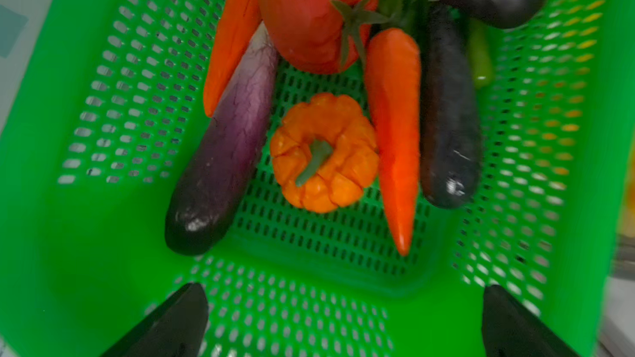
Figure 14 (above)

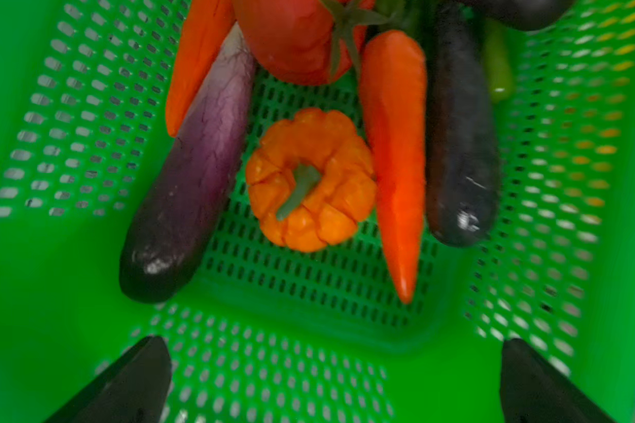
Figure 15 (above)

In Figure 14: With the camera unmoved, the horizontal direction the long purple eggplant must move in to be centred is right.
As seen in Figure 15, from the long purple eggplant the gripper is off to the right.
